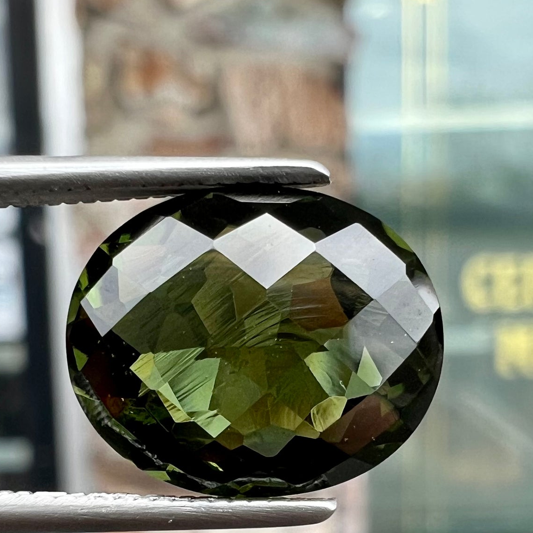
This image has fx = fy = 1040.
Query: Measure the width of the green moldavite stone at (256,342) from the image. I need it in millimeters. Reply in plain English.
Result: The real-world width of the green moldavite stone at (256,342) is close to 10 millimeters.
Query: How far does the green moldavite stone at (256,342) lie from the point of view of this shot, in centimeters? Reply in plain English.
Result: From the lens, the green moldavite stone at (256,342) is about 3.6 centimeters away.
